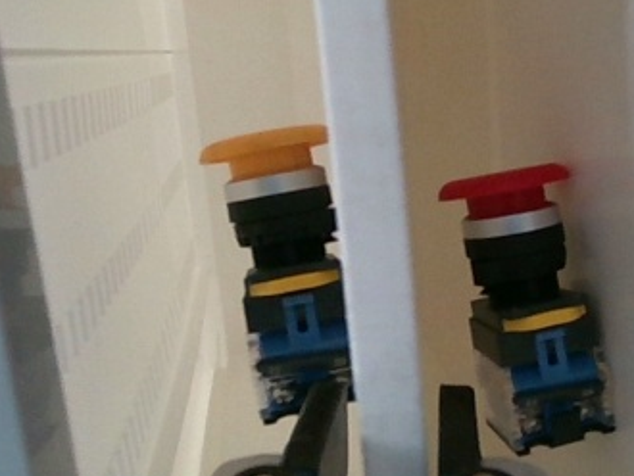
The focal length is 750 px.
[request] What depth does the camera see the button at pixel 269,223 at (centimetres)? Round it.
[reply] The camera is 20cm from the button at pixel 269,223.
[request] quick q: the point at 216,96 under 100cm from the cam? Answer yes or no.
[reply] Yes
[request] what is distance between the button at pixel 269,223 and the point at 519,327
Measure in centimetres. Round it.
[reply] It comes to 7cm.
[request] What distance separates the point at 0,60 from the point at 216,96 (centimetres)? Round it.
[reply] 31cm
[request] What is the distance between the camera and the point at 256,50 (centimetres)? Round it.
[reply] Looks like 43cm.
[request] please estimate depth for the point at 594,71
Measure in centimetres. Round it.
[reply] It's 17cm away.
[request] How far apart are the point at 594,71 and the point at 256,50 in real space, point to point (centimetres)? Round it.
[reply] approx 29cm
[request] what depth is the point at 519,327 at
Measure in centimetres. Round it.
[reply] That's 20cm.
